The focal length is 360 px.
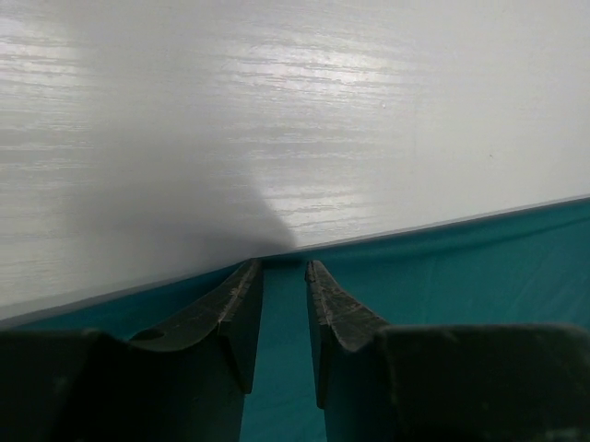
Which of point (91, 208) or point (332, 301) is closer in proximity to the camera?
point (332, 301)

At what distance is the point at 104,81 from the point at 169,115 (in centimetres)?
2.0

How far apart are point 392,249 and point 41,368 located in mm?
161

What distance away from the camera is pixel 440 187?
17.4 centimetres

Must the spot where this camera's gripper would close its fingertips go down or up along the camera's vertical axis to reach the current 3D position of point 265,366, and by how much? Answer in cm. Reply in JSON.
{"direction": "down", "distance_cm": 5.2}

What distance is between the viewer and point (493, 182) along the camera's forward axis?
0.617ft

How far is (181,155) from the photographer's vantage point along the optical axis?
4.78 inches

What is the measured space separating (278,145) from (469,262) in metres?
0.14

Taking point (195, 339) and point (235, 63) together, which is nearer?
point (195, 339)

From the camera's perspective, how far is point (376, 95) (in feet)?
0.46

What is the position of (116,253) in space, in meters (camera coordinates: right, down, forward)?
(-0.064, 0.010, 0.126)

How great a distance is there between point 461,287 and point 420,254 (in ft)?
0.15

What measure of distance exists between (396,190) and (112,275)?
12.2 centimetres

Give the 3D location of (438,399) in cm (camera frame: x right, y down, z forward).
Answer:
(1.2, 1.5, 3.0)

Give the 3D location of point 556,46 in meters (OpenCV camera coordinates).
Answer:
(0.121, -0.084, 0.167)

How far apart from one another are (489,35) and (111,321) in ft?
0.63

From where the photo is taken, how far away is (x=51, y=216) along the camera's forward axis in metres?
0.11

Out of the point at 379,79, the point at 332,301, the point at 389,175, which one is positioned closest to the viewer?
the point at 332,301

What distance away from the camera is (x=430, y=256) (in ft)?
0.62

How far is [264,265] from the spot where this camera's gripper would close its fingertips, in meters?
0.009

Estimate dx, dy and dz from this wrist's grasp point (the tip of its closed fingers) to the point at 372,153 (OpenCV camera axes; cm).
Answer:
(3.7, -4.7, 0.2)

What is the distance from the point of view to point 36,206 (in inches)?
4.36

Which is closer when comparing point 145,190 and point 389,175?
point 145,190

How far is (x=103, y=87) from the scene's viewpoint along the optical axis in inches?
4.13

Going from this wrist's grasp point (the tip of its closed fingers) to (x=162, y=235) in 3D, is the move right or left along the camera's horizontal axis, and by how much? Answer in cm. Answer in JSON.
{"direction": "left", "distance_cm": 4.3}

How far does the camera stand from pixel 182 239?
134 mm

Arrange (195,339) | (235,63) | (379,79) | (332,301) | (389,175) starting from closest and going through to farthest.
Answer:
(195,339), (332,301), (235,63), (379,79), (389,175)
